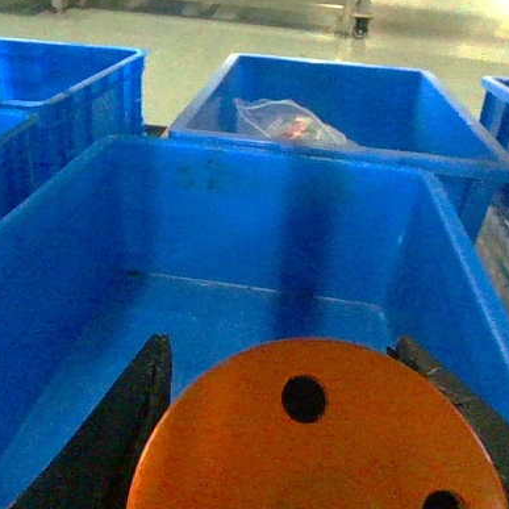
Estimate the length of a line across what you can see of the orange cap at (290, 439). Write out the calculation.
Physical size ≈ 4.4 cm
Opposite edges: (149, 439), (479, 439)
Apparent size = 479 - 149 = 330 px
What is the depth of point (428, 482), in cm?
6.5
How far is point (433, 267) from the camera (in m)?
0.42
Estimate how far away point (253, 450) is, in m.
0.06
